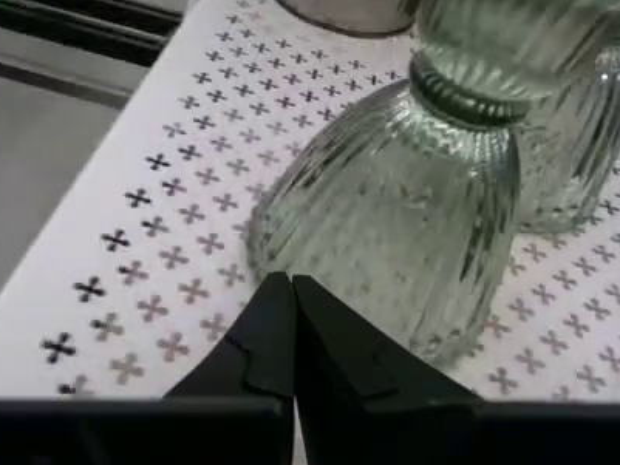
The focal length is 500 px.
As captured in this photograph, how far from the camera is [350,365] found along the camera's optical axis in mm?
69

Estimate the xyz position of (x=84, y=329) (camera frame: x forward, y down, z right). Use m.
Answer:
(0.109, 0.022, -0.051)

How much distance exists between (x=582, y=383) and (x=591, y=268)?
0.044 m

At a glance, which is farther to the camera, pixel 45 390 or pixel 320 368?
pixel 45 390

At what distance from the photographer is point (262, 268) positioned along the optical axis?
0.435 feet

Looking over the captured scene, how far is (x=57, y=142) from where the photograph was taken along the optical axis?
1.452 metres

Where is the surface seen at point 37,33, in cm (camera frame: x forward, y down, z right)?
(42.1, -18.2, -24.7)

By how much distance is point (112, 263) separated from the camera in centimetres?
12.1

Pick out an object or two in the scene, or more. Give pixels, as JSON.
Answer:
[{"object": "ribbed olive-grey glass holder", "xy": [404, 223]}]

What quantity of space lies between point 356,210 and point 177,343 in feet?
0.172

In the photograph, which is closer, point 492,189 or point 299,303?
point 299,303

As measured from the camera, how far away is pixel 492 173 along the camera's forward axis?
4.70 inches

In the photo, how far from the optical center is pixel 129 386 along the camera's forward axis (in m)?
0.104

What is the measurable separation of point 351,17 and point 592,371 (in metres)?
0.164

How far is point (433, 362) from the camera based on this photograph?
130 mm

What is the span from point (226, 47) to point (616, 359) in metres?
0.165

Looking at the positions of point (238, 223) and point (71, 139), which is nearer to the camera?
point (238, 223)

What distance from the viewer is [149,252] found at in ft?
0.415
